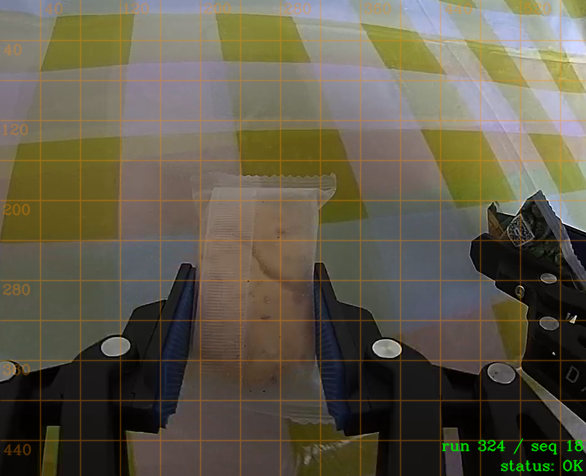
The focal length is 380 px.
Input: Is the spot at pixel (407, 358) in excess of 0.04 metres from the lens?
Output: Yes.
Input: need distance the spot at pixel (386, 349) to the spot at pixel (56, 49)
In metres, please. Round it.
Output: Roughly 0.24 metres.
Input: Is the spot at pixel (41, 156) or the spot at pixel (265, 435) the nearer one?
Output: The spot at pixel (265, 435).
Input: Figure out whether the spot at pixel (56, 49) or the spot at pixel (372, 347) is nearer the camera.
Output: The spot at pixel (372, 347).
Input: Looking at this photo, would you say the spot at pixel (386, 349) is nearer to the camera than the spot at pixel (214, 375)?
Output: Yes.
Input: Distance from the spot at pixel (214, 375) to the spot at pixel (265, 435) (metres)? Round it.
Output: Roughly 0.04 metres.
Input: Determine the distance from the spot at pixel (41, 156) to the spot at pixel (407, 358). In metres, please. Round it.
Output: Roughly 0.18 metres.
